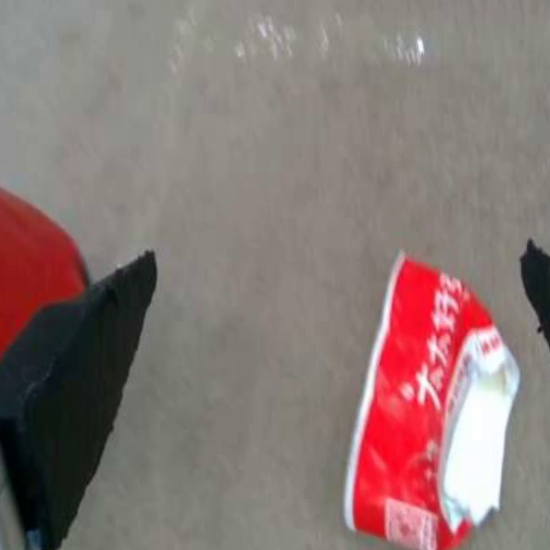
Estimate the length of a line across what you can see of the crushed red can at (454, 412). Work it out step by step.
Real span ≈ 10.2 cm
Opposite edges: (363, 392), (506, 424)
Apparent span = √((506 − 363)² + (424 − 392)²) = 147 px
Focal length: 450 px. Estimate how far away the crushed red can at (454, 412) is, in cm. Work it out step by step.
Depth = focal length × real span ÷ apparent span = 450 × 10.2 ÷ 147 = 31.2 cm
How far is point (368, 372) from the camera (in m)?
0.371
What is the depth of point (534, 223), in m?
0.360
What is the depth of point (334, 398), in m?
0.375
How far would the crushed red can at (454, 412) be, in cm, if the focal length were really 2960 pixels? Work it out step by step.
Depth = focal length × real span ÷ apparent span = 2960 × 10.2 ÷ 147 = 205.4 cm
